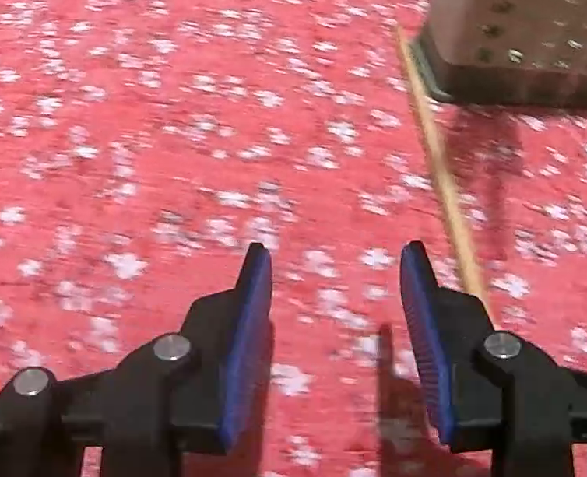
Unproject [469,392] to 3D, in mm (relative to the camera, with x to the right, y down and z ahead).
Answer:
(30, 28, 78)

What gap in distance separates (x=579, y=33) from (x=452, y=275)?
0.148 meters

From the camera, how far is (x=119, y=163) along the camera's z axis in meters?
0.192

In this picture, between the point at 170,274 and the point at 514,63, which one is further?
the point at 514,63

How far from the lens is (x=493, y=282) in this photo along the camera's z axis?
0.584ft

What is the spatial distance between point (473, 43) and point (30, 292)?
0.732 ft

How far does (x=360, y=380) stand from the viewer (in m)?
0.154

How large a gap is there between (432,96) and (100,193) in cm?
17.1

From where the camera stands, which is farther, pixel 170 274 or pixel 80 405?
pixel 170 274

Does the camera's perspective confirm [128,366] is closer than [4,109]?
Yes

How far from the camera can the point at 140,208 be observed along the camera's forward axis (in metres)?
0.181

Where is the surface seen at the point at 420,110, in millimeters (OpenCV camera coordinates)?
(63, -62, 225)

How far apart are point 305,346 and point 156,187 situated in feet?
0.283

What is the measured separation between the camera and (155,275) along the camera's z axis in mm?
168

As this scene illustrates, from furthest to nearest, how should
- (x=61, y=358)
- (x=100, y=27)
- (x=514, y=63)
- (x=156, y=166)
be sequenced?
1. (x=100, y=27)
2. (x=514, y=63)
3. (x=156, y=166)
4. (x=61, y=358)

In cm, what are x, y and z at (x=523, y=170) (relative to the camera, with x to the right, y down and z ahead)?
(11.2, -3.0, 21.3)

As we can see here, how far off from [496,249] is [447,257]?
23mm

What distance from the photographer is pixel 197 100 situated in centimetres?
21.8

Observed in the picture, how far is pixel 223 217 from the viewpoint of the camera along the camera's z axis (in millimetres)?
184

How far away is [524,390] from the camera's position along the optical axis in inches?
2.88

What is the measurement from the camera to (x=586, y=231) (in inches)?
7.66

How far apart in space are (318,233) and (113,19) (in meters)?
0.183

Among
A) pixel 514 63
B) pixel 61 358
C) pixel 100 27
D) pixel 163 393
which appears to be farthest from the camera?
pixel 100 27
